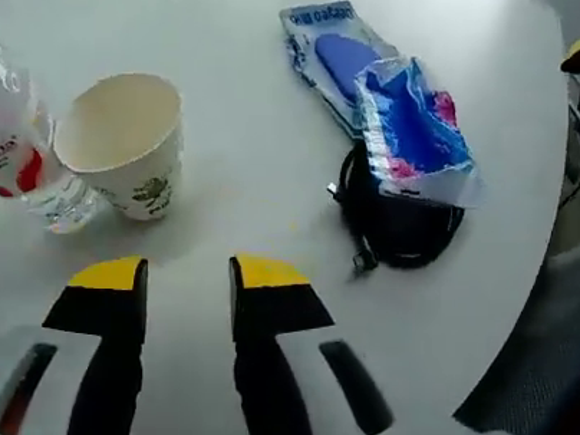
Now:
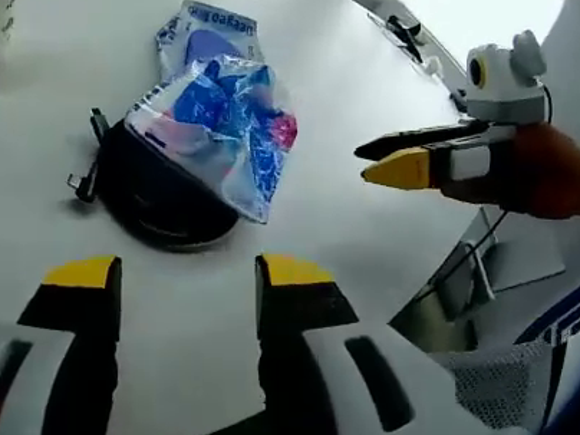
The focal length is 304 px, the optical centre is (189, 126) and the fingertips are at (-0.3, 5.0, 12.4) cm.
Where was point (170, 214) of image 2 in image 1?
[415, 236]
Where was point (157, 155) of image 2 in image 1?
[419, 203]
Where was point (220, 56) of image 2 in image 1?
[370, 65]
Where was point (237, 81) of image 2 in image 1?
[406, 85]
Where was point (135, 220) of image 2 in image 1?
[394, 255]
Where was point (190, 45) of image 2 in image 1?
[323, 59]
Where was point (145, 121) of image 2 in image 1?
[387, 177]
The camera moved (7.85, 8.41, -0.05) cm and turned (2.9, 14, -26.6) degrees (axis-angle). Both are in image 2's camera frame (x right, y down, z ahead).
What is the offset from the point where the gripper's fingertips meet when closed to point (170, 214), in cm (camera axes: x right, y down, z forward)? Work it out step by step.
In image 1: (415, 236)
Lens distortion: too large to triangulate
Estimated depth ≈ 17.2 cm
Right of the camera ≈ -1.1 cm
Down from the camera ≈ 5.2 cm
From the fingertips = (right, down, depth) − fingertips = (-1.1, 5.2, 17.2) − (-0.3, 5.0, 12.4) = (-0.8, 0.2, 4.8) cm
Between the fingers? no
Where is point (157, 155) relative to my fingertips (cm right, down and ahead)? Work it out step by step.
In image 1: (419, 203)
Lens distortion: too large to triangulate
Estimated depth ≈ 17.0 cm
Right of the camera = (x − centre x) × depth / focal length = (157 − 189) × 17.0 / 304 = -1.8 cm
Down from the camera = (y − centre y) × depth / focal length = (155 − 126) × 17.0 / 304 = 1.6 cm
From the fingertips = (right, down, depth) − fingertips = (-1.8, 1.6, 17.0) − (-0.3, 5.0, 12.4) = (-1.5, -3.4, 4.6) cm
Between the fingers? no
